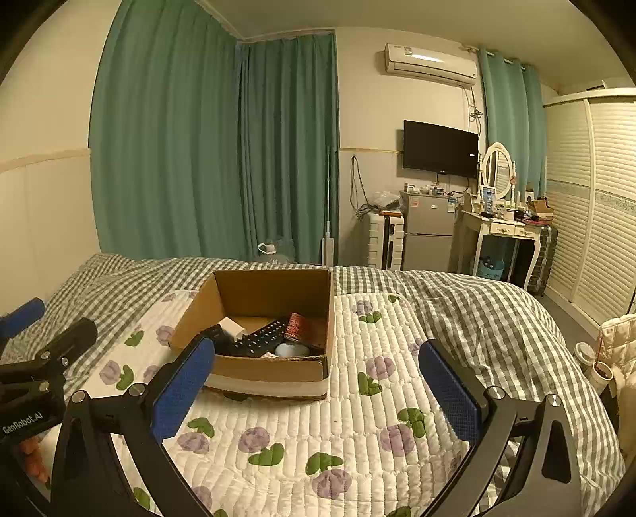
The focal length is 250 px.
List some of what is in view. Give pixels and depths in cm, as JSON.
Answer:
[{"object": "green checked bedcover", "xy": [469, 314], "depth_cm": 34.1}, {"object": "white block", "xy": [233, 328], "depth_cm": 38.2}, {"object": "reddish-brown packet", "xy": [296, 327], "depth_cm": 40.4}]

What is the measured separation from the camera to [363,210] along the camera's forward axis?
2.090m

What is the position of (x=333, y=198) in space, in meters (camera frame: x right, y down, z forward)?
(0.148, -0.617, 2.142)

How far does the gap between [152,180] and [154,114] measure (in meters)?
0.396

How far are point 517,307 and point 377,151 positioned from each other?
1.961 metres

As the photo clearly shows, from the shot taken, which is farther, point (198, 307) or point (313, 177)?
point (313, 177)

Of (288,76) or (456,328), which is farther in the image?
(288,76)

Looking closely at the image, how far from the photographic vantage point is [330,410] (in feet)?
0.995

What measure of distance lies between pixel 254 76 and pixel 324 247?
1.877 m

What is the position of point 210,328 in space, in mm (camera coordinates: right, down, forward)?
(-171, 98, 361)

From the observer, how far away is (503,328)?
27.8cm

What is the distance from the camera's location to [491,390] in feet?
0.197

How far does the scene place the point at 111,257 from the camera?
691mm

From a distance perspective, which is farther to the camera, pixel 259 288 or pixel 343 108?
pixel 343 108

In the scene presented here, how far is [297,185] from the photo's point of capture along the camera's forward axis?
2138 millimetres

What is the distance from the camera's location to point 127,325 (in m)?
0.362

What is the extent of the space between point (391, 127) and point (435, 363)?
7.298 feet

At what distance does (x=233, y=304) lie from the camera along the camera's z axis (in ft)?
1.516
